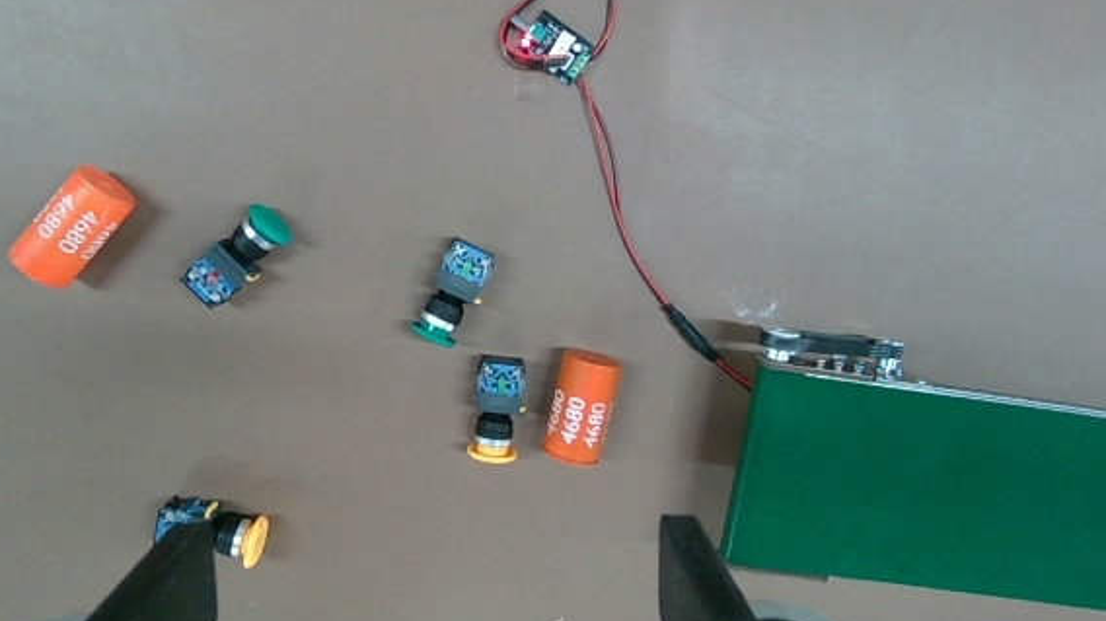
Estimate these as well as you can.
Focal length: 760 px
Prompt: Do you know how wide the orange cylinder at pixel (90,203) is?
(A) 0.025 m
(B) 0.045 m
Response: (B)

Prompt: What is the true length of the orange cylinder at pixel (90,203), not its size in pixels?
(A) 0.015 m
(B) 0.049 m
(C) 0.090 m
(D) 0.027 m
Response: (C)

